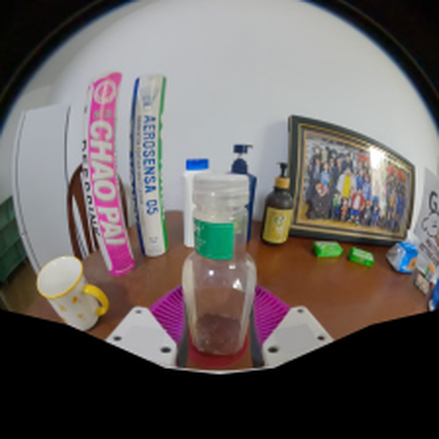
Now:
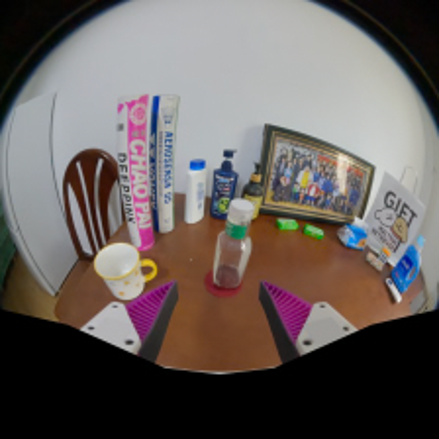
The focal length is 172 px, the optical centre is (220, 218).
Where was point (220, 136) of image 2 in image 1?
[235, 137]
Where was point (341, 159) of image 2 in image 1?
[383, 158]
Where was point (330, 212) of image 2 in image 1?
[376, 230]
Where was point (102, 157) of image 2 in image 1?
hidden
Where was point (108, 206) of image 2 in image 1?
hidden
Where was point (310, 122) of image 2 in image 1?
[341, 115]
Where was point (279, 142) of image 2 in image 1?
[309, 138]
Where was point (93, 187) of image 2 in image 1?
hidden
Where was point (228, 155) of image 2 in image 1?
[240, 151]
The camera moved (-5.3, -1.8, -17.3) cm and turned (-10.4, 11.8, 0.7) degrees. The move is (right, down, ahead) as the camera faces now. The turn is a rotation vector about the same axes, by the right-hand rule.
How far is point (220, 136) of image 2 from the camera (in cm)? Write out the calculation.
Match in image 1: (235, 137)
Lens distortion: too large to triangulate
Depth ≈ 60.3 cm
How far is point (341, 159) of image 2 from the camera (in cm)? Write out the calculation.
Match in image 1: (383, 158)
Lens distortion: too large to triangulate
Depth ≈ 56.1 cm
